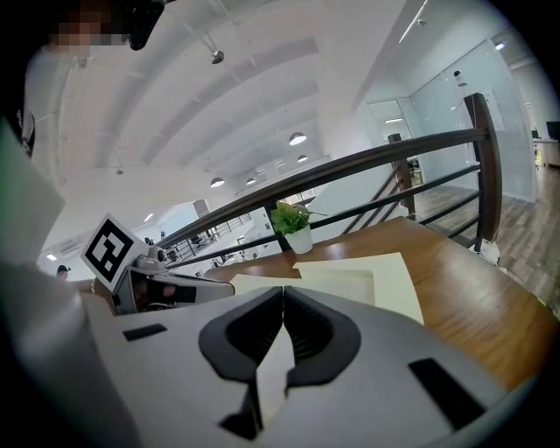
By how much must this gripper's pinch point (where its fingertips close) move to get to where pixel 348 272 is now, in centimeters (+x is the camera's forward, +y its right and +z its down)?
(13.5, 13.8, 4.7)

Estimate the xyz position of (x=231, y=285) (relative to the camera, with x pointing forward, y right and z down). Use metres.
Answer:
(0.159, -0.069, 0.083)

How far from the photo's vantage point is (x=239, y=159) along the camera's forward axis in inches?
205.23

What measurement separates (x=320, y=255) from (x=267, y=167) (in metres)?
6.222

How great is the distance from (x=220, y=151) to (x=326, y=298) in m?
5.468

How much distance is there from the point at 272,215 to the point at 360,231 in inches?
13.67

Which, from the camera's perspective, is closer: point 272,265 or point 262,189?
point 272,265

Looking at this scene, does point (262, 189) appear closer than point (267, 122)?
Yes

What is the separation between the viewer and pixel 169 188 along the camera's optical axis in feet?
12.552

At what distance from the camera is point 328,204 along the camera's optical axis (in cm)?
205.5

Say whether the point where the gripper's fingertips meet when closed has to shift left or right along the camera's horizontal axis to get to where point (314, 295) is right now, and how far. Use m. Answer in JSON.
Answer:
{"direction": "right", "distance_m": 0.028}

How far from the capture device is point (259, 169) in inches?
238.07

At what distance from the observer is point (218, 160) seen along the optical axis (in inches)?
185.61

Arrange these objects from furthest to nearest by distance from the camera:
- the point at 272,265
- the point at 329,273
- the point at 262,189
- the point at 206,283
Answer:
the point at 262,189, the point at 272,265, the point at 329,273, the point at 206,283

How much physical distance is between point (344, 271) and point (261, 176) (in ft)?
21.149

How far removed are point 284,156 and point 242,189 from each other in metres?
2.598

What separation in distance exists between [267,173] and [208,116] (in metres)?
3.628

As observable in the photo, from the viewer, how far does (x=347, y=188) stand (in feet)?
6.407

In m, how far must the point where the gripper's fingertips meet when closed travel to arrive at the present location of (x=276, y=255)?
0.470

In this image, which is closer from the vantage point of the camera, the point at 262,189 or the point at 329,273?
the point at 329,273

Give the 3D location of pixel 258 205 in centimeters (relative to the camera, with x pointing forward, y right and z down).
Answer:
(58.8, -11.2, -7.9)

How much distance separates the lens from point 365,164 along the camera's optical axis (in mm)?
460

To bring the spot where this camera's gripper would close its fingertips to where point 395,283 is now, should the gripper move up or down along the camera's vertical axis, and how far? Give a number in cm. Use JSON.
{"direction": "down", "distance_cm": 3.9}

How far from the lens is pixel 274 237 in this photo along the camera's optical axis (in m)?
0.650

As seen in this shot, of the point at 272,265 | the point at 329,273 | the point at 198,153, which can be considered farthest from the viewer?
the point at 198,153

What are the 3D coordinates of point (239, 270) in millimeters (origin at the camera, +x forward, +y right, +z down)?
(550, -194, 213)

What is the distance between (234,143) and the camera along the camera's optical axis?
4107mm
